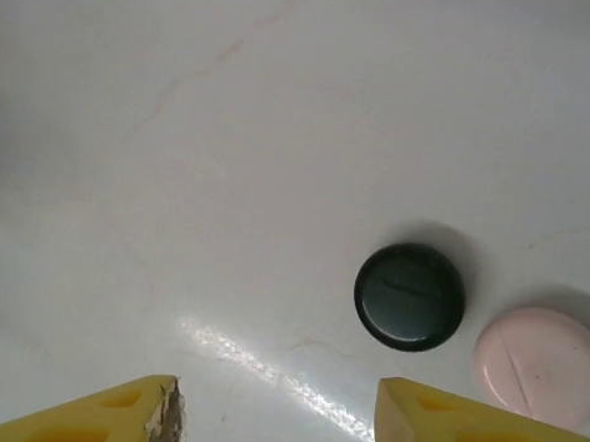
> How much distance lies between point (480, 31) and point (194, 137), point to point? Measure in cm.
15.9 cm.
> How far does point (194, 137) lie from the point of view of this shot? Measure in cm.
28.5 cm.
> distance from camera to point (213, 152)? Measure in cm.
28.0 cm.
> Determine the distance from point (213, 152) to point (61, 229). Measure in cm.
13.9 cm.
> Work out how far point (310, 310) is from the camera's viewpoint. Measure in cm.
25.8 cm.
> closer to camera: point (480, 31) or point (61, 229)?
Point (480, 31).
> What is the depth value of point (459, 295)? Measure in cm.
21.2 cm.
